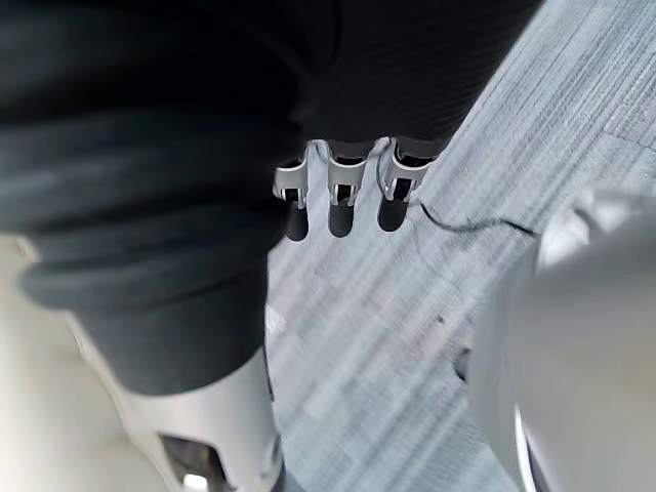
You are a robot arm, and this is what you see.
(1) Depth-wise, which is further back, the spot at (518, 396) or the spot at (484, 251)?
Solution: the spot at (484, 251)
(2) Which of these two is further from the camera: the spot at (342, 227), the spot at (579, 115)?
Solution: the spot at (579, 115)
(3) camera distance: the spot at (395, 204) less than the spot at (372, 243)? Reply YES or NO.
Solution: YES
